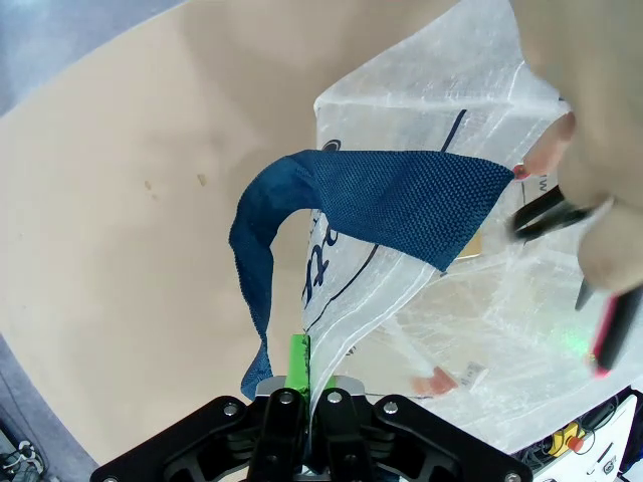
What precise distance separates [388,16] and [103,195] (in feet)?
1.183

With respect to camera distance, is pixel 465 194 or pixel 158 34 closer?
pixel 465 194

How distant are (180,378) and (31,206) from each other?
0.279m

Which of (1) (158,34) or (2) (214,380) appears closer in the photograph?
(1) (158,34)

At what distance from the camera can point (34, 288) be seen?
34.6 cm

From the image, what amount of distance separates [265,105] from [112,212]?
0.200 m

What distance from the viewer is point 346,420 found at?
9.5 centimetres

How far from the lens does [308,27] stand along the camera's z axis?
320mm

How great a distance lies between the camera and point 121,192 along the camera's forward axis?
0.339 meters

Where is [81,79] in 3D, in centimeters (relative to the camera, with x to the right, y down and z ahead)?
(-26.9, -19.6, 29.6)

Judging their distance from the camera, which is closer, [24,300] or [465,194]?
[465,194]

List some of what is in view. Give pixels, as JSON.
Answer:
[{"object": "loose navy strap", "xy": [373, 196]}]

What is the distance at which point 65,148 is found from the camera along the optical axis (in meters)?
0.313

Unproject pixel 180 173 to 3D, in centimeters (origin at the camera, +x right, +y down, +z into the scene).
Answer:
(-15.2, -8.9, 34.5)

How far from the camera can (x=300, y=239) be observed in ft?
1.201

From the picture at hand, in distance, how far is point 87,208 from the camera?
336 mm

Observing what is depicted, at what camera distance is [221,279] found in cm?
38.1

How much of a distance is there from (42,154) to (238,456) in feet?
1.333
